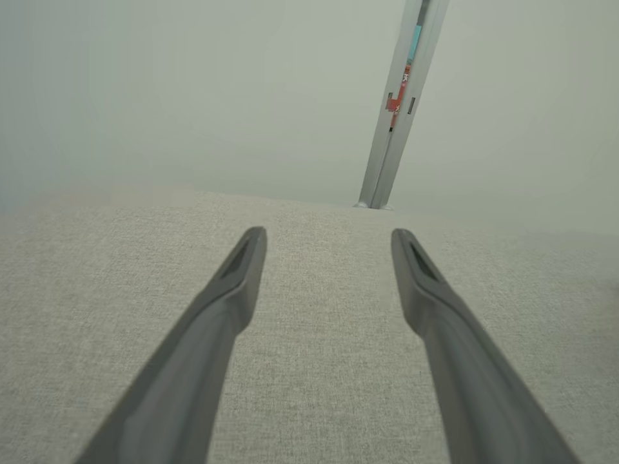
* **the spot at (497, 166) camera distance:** 74.7 cm
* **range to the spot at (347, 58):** 61.5 cm
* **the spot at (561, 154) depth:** 73.5 cm
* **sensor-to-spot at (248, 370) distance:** 21.3 cm
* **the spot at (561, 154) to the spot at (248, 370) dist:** 88.7 cm
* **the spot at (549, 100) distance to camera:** 66.7 cm
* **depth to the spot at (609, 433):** 20.7 cm
